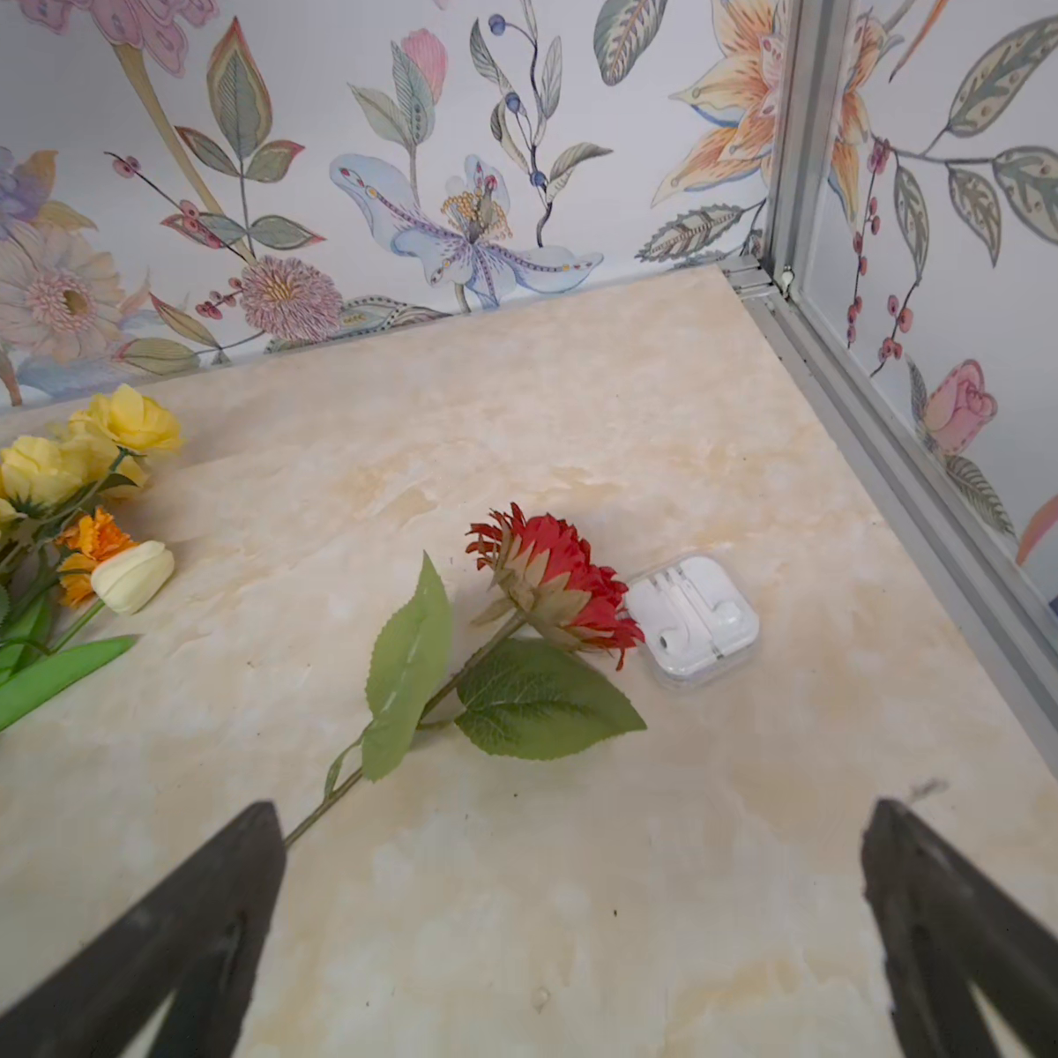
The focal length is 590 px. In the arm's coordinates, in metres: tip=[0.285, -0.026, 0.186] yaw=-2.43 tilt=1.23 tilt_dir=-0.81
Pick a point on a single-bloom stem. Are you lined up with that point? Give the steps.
Single-bloom stem: pixel (512, 626)
Where the gripper would land, going straight down: (633, 1001)
Error right in the picture ≈ -0.050 m
Error up in the picture ≈ 0.135 m
Picture right, in the arm's axes = (cos(yaw), sin(yaw)) = (cos(-2.43), sin(-2.43)) = (-0.757, -0.653)
Picture up, in the arm's axes = (-sin(yaw), cos(yaw)) = (0.653, -0.757)
Move = error right * picture right + error up * picture up = -0.050 * (-0.757, -0.653) + 0.135 * (0.653, -0.757) = (0.126, -0.070) m
Target = tip + move = (0.285, -0.026) + (0.126, -0.070) = (0.411, -0.096) m
Distance to move = sqrt(0.126^2 + (-0.070)^2) = 0.144 m
Lined up (within 0.02 m)? 0.144 >= 0.02, so no
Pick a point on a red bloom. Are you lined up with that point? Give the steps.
Red bloom: pixel (565, 592)
Where the gripper would land, going straight down: (633, 1001)
Error right in the picture ≈ -0.019 m
Error up in the picture ≈ 0.134 m
Picture right, in the arm's axes = (cos(yaw), sin(yaw)) = (cos(-2.43), sin(-2.43)) = (-0.757, -0.653)
Picture up, in the arm's axes = (-sin(yaw), cos(yaw)) = (0.653, -0.757)
Move = error right * picture right + error up * picture up = -0.019 * (-0.757, -0.653) + 0.134 * (0.653, -0.757) = (0.102, -0.089) m
Target = tip + move = (0.285, -0.026) + (0.102, -0.089) = (0.387, -0.115) m
Distance to move = sqrt(0.102^2 + (-0.089)^2) = 0.135 m
Lined up (within 0.02 m)? 0.135 >= 0.02, so no
